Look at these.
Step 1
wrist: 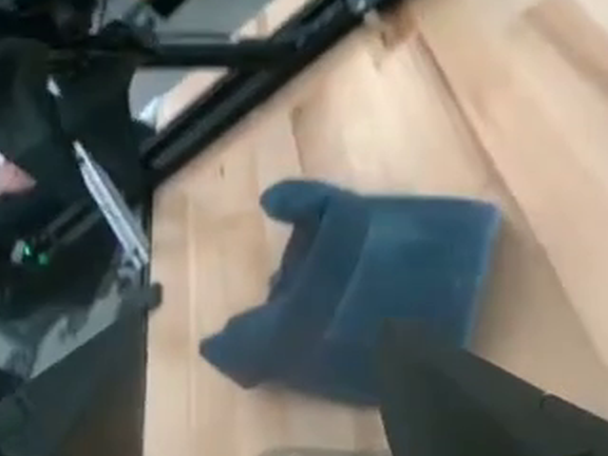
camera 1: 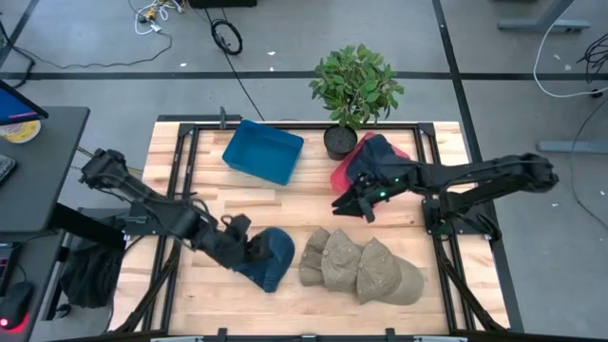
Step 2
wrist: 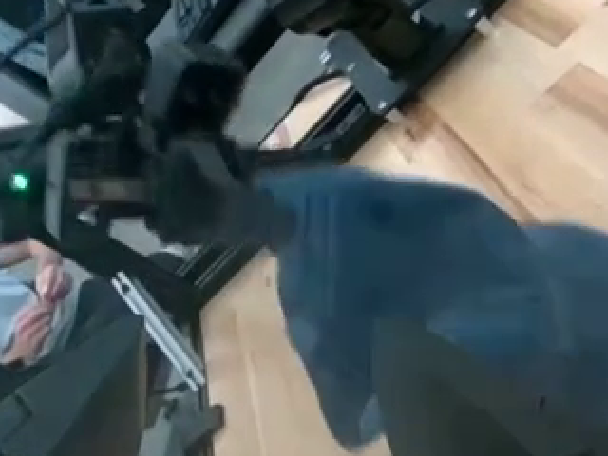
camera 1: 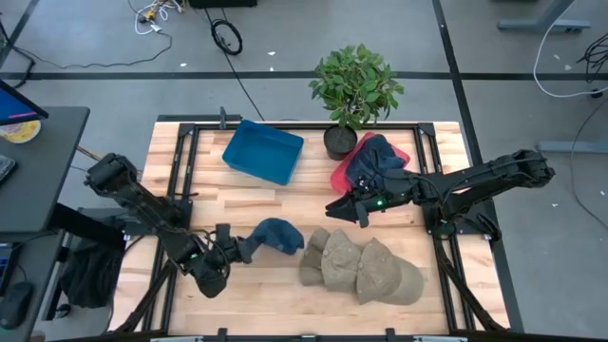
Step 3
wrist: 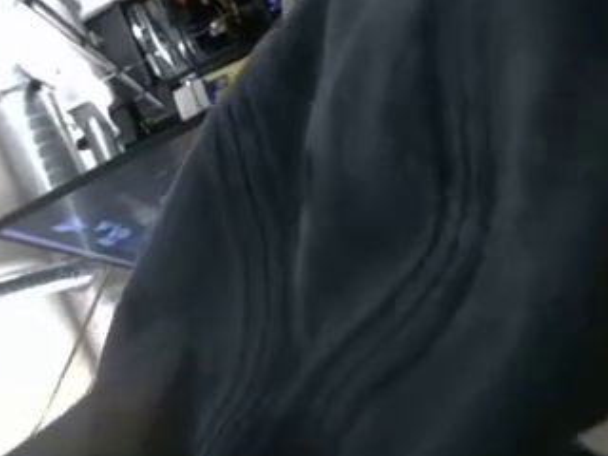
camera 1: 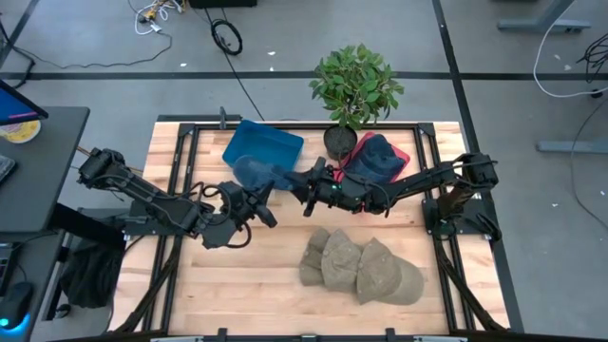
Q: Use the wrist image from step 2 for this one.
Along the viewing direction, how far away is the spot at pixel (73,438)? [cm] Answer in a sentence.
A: The estimated depth of the spot at pixel (73,438) from the camera is 6.0cm.
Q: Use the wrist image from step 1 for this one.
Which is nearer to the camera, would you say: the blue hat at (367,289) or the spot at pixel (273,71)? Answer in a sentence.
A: From the camera's viewpoint, the closer of the blue hat at (367,289) and the spot at pixel (273,71) is the blue hat at (367,289).
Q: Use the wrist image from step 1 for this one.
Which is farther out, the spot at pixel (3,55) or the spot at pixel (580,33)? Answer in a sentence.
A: Between the spot at pixel (3,55) and the spot at pixel (580,33), the object deeper in the scene is the spot at pixel (580,33).
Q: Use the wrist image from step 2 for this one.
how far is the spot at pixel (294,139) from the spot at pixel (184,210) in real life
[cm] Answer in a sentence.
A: The distance separating the spot at pixel (184,210) and the spot at pixel (294,139) is roughly 42.4cm.
